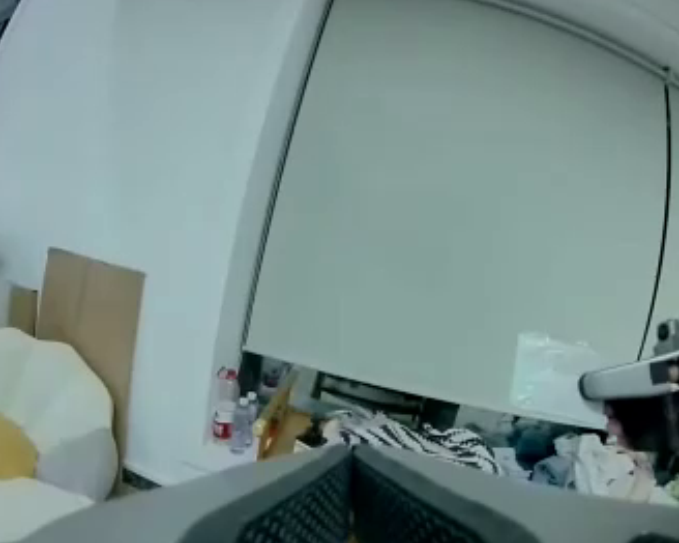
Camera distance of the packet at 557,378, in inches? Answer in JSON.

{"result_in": 9.2}

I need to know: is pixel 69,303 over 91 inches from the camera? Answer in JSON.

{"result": false}

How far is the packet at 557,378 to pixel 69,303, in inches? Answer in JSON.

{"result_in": 66.1}

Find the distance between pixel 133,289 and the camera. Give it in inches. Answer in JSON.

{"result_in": 44.7}

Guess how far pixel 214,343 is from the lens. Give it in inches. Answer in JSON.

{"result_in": 42.5}

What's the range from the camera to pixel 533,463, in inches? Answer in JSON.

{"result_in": 49.7}

